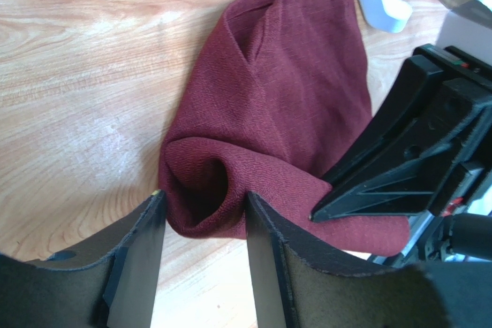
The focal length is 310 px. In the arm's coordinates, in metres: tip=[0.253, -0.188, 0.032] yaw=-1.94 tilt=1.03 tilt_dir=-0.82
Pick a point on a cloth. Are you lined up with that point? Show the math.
Cloth: at (295, 83)
Going straight down, the gripper lands at: (188, 197)
Offset right in the picture: about 0.093 m
Offset up in the picture: about 0.077 m
Picture right, in the arm's axes = (cos(yaw), sin(yaw)) = (cos(-1.94), sin(-1.94)) = (-0.361, -0.933)
Picture up, in the arm's axes = (-sin(yaw), cos(yaw)) = (0.933, -0.361)
Move = offset right * picture right + offset up * picture up = 0.093 * (-0.361, -0.933) + 0.077 * (0.933, -0.361) = (0.038, -0.115) m
New position = tip + move = (0.253, -0.188) + (0.038, -0.115) = (0.291, -0.303) m
Length of the move = sqrt(0.038^2 + (-0.115)^2) = 0.121 m
Lined up (within 0.02 m)? 0.121 >= 0.02, so no
